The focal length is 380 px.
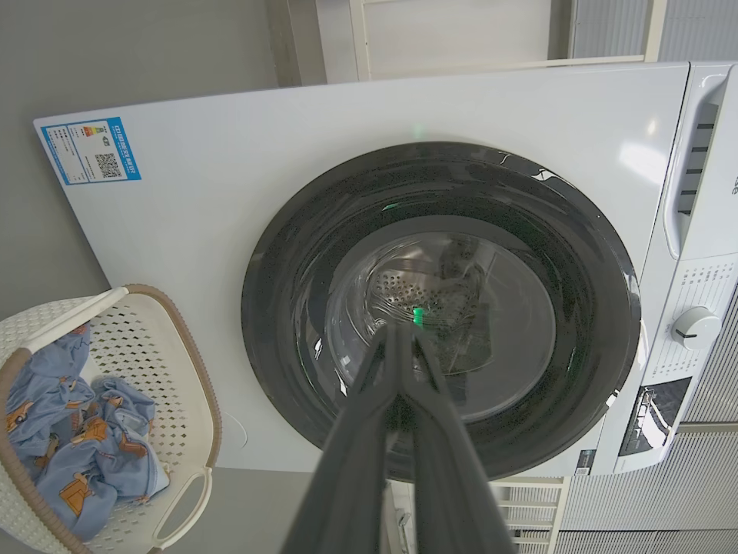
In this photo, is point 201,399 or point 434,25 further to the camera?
point 434,25

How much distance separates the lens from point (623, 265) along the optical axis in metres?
0.350

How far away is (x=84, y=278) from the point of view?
1.654 ft

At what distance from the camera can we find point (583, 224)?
1.112ft

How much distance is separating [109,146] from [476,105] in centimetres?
38.0

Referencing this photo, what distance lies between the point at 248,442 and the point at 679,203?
676mm

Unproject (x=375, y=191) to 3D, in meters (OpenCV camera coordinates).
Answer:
(0.007, -0.083, 0.371)

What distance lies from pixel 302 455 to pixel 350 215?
0.433 m

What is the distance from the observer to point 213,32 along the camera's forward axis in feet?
2.502

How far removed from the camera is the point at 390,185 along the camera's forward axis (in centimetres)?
36.4

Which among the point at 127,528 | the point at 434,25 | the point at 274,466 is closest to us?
the point at 127,528

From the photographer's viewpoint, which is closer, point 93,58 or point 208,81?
point 93,58

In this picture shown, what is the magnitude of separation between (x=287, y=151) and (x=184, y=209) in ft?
0.464

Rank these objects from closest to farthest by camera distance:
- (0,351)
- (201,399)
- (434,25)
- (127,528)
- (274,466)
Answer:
(0,351), (127,528), (201,399), (274,466), (434,25)

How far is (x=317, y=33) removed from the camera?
0.964m

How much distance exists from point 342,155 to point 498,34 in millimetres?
759

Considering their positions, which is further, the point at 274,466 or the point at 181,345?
the point at 274,466

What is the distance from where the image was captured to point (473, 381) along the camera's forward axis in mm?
522

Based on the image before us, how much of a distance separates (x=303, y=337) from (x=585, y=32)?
35.82 inches

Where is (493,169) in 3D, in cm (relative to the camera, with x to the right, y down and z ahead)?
(11.4, -9.8, 33.4)

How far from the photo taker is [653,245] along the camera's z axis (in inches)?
14.51

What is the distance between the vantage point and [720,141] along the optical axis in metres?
0.311

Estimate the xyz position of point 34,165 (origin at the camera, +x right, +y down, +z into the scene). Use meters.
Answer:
(-0.372, -0.124, 0.442)
